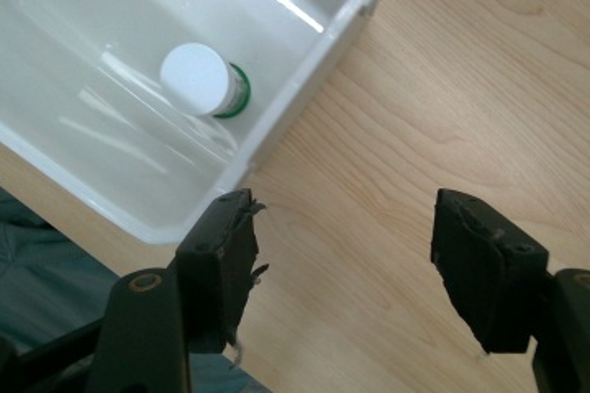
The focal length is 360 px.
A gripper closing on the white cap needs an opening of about 4.2 centimetres.
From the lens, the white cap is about 20.1 centimetres away.
